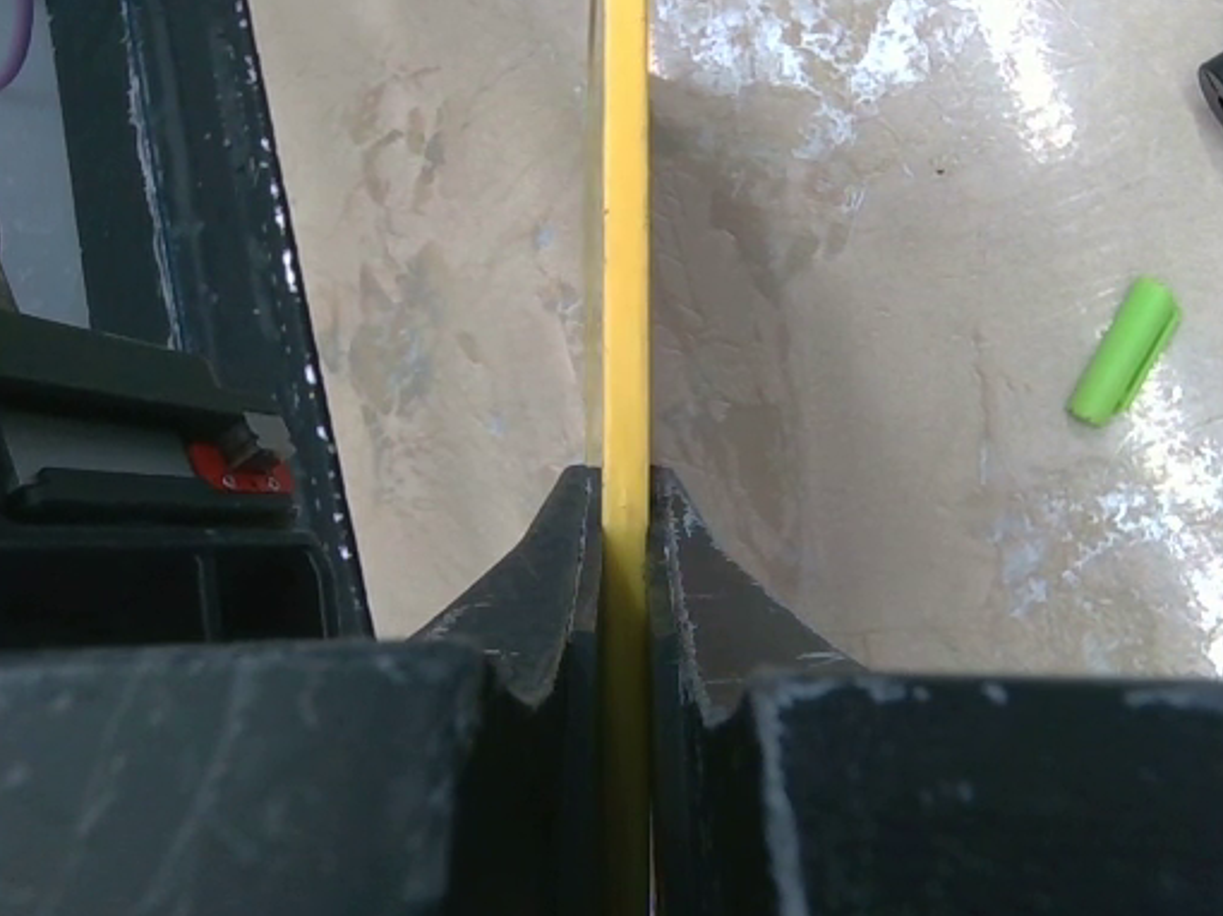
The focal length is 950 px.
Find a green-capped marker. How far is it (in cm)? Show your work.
Pixel: (1147, 322)
Edges: (1090, 422), (1164, 288)
Size in the image = sqrt((1164 - 1090)^2 + (422 - 288)^2) = 153 px
Real size ≈ 4.1 cm
Depth = focal length * real size / size in the image = 950 * 4.1 / 153 = 25.5 cm
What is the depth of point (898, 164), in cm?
29.2
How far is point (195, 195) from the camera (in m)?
0.40
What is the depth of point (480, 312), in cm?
34.7
